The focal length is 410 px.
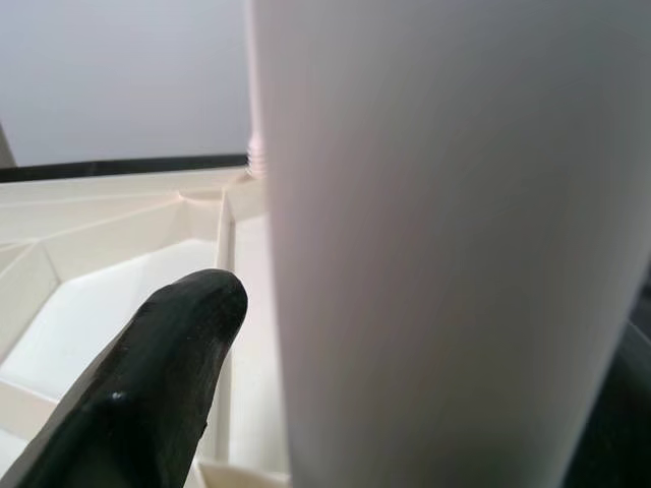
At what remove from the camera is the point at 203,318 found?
75 mm

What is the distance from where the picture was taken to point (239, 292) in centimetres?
9.8

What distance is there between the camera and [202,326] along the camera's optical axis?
74 mm

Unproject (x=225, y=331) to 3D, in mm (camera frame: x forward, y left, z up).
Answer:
(84, 21, -19)

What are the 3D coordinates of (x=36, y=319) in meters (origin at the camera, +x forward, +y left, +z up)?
(0.241, 0.171, -0.048)

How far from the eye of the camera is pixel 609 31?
0.273 ft

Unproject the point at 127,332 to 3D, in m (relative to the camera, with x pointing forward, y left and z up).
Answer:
(0.073, 0.035, -0.017)

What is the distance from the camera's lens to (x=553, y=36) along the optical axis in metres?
0.081

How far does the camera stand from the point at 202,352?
71 millimetres

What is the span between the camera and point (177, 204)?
316mm

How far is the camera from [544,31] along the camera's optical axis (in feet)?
0.264

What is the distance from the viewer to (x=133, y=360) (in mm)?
60
